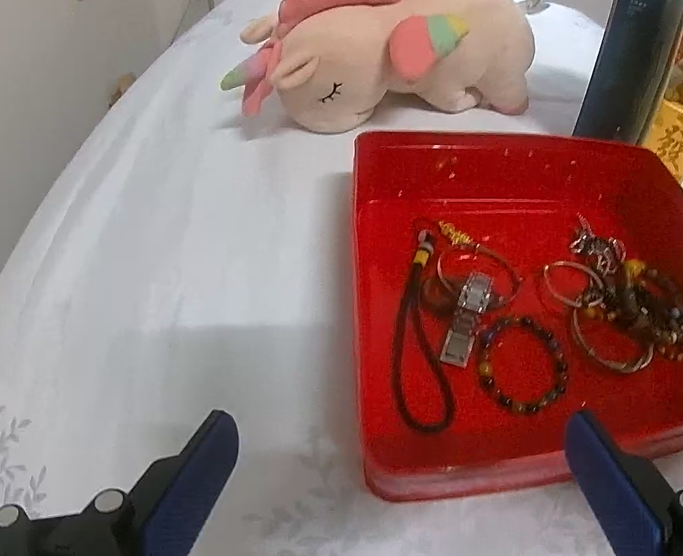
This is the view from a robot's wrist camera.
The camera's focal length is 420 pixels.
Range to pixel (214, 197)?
0.355 meters

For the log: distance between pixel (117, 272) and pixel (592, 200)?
0.411 meters

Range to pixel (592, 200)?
0.317 meters

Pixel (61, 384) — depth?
0.252 meters

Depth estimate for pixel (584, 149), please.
0.280 meters

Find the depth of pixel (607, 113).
0.331 meters

